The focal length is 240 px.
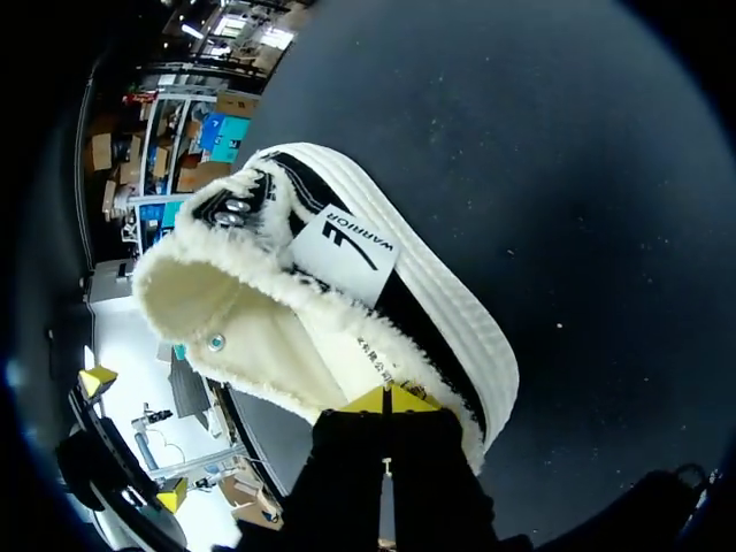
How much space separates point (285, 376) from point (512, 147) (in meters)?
0.15

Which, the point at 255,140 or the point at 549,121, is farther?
the point at 255,140

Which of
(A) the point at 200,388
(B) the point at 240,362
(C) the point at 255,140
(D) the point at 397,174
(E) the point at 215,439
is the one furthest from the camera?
(A) the point at 200,388

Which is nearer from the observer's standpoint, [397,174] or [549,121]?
[549,121]

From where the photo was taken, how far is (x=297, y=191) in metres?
0.11

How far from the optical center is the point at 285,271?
0.222 ft

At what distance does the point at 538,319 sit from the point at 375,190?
10.3cm

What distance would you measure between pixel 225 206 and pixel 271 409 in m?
0.34

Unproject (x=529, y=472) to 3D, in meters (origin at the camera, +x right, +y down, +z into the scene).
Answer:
(0.079, 0.097, 0.085)

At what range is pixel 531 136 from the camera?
72 mm

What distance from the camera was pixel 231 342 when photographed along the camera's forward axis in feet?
0.34

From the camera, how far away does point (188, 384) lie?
1.89 meters

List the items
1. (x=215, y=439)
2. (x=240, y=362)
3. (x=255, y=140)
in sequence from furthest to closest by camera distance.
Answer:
(x=215, y=439), (x=255, y=140), (x=240, y=362)

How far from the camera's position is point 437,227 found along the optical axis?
112 mm

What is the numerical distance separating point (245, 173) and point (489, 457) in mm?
211

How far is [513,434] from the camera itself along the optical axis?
0.09 metres

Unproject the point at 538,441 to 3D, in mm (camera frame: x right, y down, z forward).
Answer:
(76, 73, 84)

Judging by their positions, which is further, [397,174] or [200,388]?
[200,388]

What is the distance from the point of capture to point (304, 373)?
0.11m

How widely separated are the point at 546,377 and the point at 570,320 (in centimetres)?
2.7

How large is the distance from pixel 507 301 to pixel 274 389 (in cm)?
11.4

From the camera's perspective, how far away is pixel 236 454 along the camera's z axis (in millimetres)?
895

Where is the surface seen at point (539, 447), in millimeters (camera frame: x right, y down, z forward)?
(78, 77, 83)
